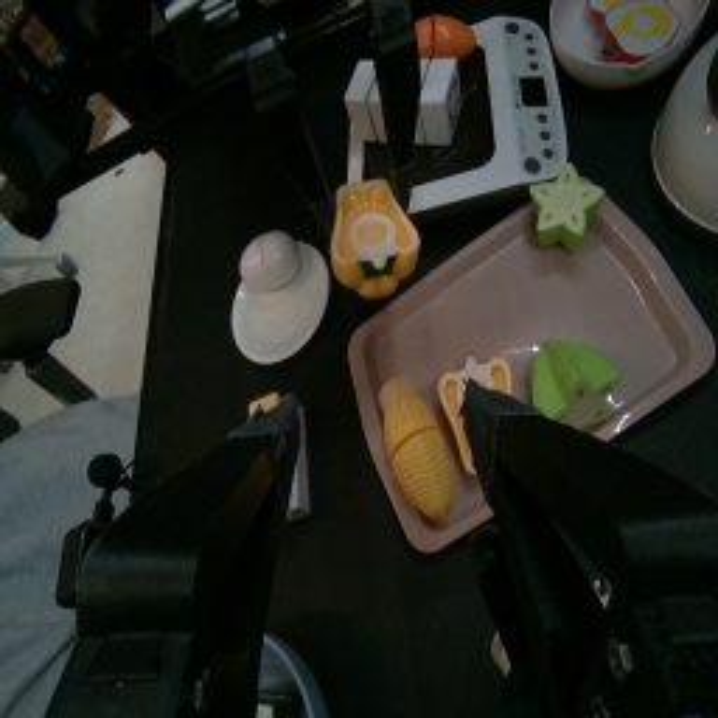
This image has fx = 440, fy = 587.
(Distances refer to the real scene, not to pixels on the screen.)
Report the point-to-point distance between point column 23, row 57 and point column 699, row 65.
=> 76.4 centimeters
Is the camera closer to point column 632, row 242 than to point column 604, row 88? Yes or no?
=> Yes
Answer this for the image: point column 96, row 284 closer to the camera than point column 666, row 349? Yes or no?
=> No
